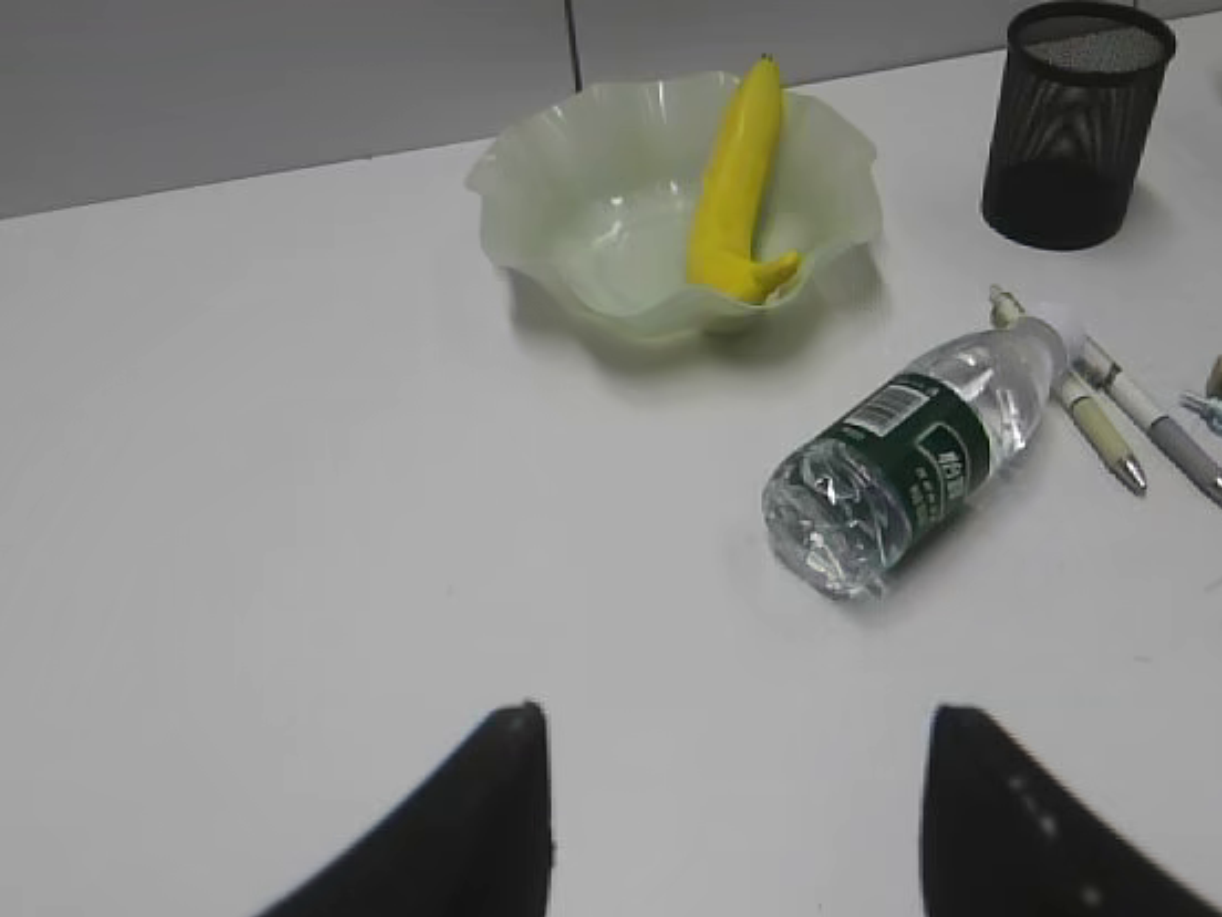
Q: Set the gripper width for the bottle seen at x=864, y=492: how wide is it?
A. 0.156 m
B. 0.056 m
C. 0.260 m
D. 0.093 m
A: B.
